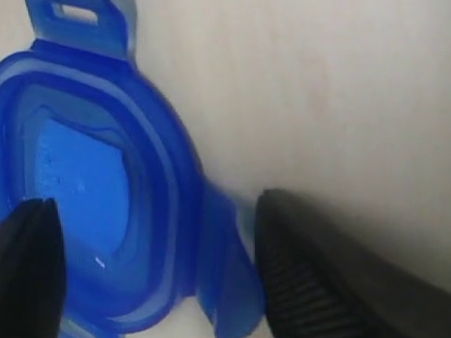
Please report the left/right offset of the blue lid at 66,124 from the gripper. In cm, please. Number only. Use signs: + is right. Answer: -2.5
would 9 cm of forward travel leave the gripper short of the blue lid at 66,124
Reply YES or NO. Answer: NO.
